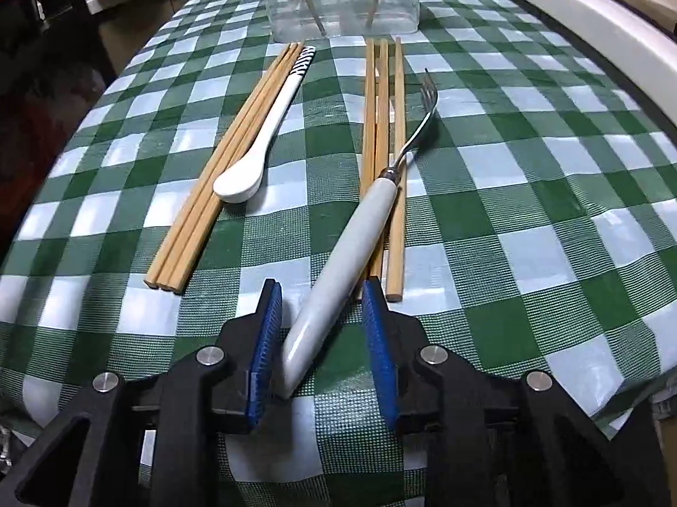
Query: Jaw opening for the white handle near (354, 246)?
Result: About 1.3 cm
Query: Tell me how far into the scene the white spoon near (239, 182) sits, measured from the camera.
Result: About 16.5 cm
